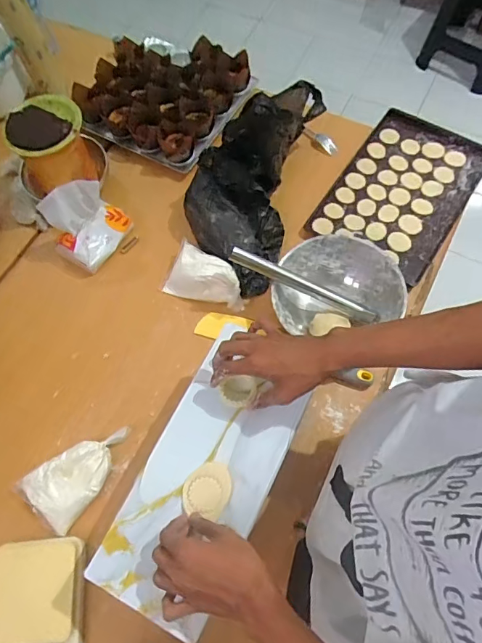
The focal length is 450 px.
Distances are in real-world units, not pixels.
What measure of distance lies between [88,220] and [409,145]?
0.67 metres

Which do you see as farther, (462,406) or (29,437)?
(29,437)

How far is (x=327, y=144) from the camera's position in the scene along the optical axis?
0.95 meters

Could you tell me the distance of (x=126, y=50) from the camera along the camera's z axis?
96.3cm

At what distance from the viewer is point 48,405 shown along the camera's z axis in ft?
2.58

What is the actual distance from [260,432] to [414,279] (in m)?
0.44

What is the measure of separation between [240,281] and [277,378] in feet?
1.01

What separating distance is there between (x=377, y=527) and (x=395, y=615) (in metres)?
0.07

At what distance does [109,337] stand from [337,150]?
0.61m

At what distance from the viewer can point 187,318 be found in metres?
0.83

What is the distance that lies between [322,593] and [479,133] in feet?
7.99

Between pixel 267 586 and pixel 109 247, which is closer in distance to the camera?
pixel 267 586

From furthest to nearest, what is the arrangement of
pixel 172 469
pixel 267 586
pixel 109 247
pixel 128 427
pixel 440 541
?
pixel 109 247 > pixel 128 427 > pixel 172 469 > pixel 267 586 > pixel 440 541

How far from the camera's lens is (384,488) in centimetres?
39.0

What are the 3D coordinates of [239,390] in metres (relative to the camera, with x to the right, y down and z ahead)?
(-0.002, 0.097, 0.633)

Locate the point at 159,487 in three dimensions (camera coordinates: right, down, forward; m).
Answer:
(-0.106, 0.216, 0.590)

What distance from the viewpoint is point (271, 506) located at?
0.71m

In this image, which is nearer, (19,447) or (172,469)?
(172,469)

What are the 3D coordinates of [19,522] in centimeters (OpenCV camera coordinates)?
(-35.6, 32.4, 73.0)

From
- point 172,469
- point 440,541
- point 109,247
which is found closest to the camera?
point 440,541

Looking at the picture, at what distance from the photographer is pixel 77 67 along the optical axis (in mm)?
1045

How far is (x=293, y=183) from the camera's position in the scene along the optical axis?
3.295 ft

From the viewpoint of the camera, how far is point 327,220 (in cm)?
87.9
